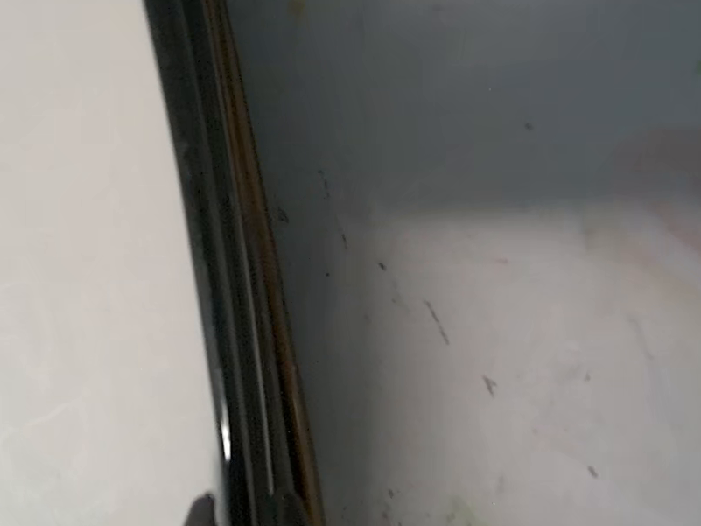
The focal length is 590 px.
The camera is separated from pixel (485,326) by 13.2 centimetres.
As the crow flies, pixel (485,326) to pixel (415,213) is 2.6 centimetres.
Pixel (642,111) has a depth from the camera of 10.5 centimetres.
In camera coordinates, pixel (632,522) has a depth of 13.3 centimetres.
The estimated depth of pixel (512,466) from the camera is 14.1 centimetres.
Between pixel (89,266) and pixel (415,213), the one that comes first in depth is pixel (89,266).
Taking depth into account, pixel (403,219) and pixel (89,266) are 6.6 centimetres apart.
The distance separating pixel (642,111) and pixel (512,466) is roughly 7.4 centimetres.
